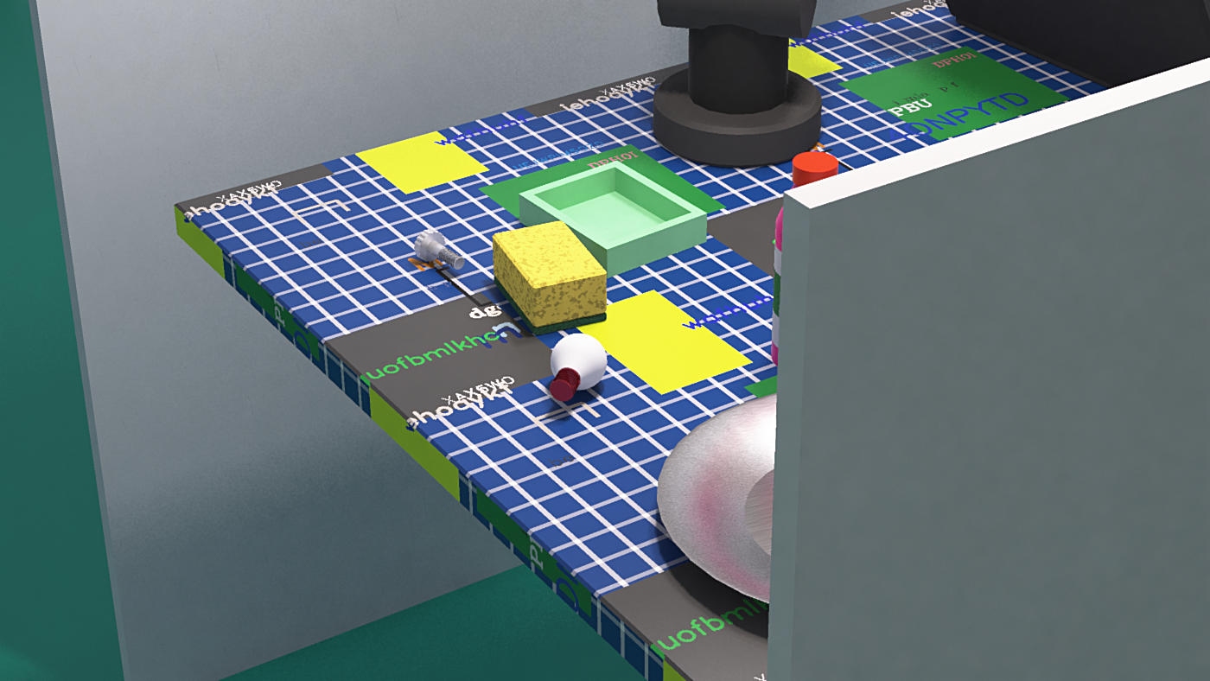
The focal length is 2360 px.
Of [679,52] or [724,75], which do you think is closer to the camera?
[724,75]

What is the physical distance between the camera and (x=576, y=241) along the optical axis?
1691 mm

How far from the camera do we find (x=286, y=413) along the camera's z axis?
2.282 meters

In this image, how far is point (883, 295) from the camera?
1123 mm

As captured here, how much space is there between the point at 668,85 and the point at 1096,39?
1.176ft

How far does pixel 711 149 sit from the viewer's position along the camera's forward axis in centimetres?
187.4

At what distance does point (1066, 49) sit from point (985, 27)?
4.16 inches

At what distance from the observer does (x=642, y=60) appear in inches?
92.03

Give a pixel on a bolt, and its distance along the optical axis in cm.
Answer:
(436,249), 173.6 cm

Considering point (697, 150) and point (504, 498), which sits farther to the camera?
point (697, 150)

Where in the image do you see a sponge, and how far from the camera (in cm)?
(550,277), 164.5 cm

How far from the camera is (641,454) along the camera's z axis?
1526 mm

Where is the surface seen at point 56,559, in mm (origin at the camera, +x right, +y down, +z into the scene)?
(-595, 238, 2560)

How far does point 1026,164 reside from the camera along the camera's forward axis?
113.9 centimetres

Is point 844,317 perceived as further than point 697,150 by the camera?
No

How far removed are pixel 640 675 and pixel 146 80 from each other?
0.787 m

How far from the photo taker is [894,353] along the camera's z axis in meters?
1.145

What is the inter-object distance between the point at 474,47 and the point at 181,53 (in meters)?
0.298

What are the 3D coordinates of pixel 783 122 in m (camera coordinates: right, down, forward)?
(0.142, -0.173, 1.873)
